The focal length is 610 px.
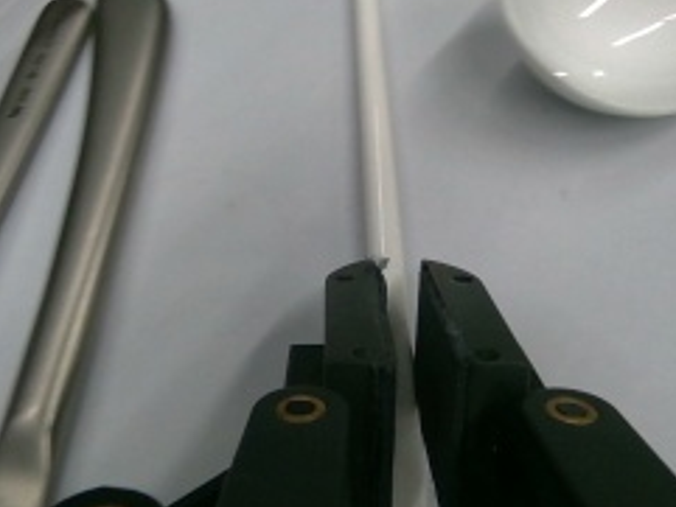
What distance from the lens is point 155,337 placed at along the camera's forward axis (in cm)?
11.8

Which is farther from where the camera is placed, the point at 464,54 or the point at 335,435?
the point at 464,54

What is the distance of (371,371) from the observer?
0.247ft

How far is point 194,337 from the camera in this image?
0.118 m

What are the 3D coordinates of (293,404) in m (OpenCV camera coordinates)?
(-0.005, 0.018, 0.072)

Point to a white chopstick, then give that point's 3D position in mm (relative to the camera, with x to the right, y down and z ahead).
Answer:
(377, 119), at (9, -30, 137)

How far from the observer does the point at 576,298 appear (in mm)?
119

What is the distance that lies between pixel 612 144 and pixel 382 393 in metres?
0.089

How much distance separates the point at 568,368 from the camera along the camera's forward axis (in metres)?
0.113

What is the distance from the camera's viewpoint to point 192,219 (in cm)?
12.9

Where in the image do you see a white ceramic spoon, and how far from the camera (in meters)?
[646,35], 0.131 meters

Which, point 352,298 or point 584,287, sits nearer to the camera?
point 352,298

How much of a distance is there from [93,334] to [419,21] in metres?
0.104

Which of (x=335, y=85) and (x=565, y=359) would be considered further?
(x=335, y=85)

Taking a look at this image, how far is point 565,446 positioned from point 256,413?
1.35 inches

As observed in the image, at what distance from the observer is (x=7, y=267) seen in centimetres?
12.5

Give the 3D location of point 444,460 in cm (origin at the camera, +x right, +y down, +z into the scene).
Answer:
(1.4, 2.7, 7.9)

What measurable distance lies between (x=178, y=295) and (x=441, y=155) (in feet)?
0.207

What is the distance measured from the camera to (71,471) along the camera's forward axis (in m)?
0.108
